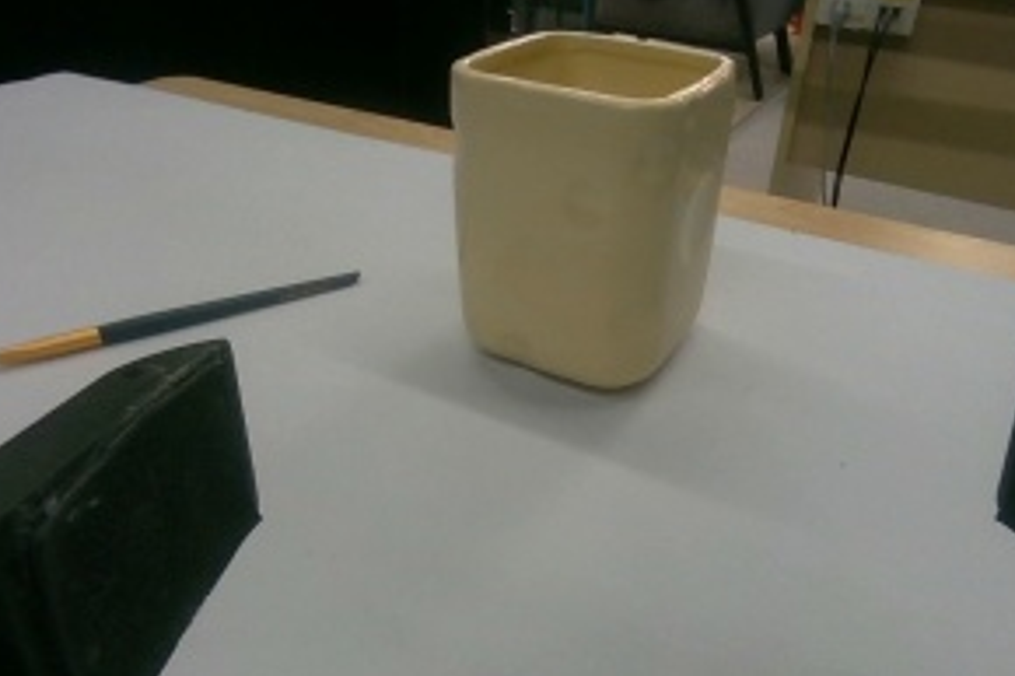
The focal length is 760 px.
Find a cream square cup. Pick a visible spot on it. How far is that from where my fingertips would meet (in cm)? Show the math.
Where the fingertips would meet: at (632, 443), depth ≈ 11.2 cm
Cream square cup: at (586, 204), depth ≈ 24.4 cm
Forward = object depth − fingertip depth = 24.4 − 11.2 = 13.2 cm
Right of the fingertips ≈ -0.4 cm
Down from the fingertips ≈ -6.7 cm
Total distance = √(forward² + right² + down²) = √(13.2² + (-0.4)² + (-6.7)²) = 14.8 cm
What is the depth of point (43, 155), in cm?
48.0
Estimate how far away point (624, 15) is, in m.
3.14
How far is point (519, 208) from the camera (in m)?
0.26
